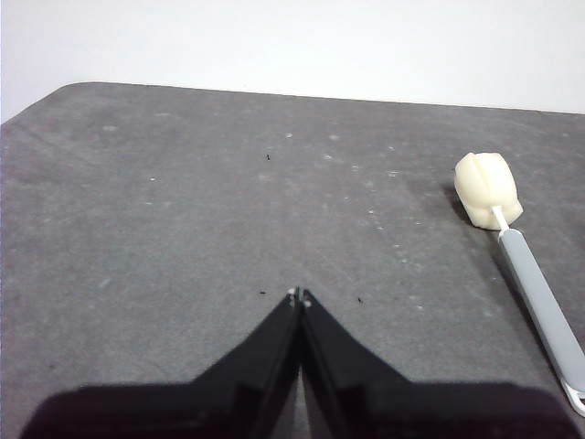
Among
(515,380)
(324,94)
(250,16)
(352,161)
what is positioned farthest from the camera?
(324,94)

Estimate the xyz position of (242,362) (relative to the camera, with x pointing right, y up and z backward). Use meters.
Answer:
(-0.012, -0.030, -0.086)

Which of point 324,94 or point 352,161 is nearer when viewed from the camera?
point 352,161

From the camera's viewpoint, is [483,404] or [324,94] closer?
[483,404]

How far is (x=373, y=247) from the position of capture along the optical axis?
371mm

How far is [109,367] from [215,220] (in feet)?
0.551

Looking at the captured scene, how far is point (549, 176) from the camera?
0.539 m

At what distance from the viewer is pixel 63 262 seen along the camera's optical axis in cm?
31.9

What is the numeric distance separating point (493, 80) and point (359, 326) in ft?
2.085

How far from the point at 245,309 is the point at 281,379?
203 mm

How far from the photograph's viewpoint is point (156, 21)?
0.671 meters

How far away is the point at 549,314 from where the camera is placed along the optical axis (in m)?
0.291

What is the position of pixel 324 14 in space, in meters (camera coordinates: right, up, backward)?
(0.040, 0.333, -0.674)

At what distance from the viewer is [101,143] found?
509mm

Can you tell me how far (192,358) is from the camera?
0.835 feet

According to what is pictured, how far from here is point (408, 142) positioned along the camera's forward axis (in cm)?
60.2

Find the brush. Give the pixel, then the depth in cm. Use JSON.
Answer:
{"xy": [521, 261], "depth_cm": 33.3}

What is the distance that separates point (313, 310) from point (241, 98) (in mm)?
650
